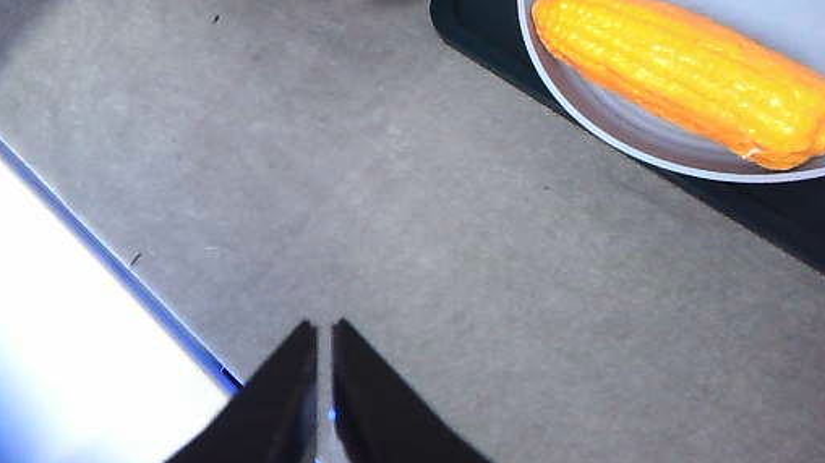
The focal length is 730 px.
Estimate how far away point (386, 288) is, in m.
0.373
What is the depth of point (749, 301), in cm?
31.5
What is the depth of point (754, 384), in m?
0.305
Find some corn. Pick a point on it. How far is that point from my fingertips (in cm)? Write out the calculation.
Where the fingertips would meet: at (326, 341), depth ≈ 12.3 cm
Corn: at (694, 72), depth ≈ 30.7 cm
Ahead = object depth − fingertip depth = 30.7 − 12.3 = 18.4 cm
Right of the fingertips ≈ 15.5 cm
Down from the fingertips ≈ -6.9 cm
Distance = √(ahead² + right² + down²) = √(18.4² + 15.5² + (-6.9)²) = 25.0 cm
